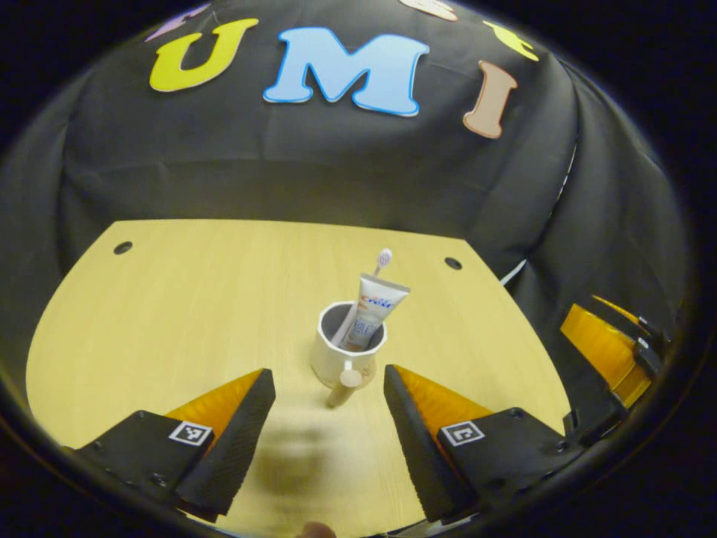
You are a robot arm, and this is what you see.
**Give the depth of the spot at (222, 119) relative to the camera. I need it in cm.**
41.5 centimeters

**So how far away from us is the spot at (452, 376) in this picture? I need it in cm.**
38.0 centimeters

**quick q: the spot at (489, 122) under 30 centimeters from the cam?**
no

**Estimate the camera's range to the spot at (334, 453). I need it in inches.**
9.1 inches

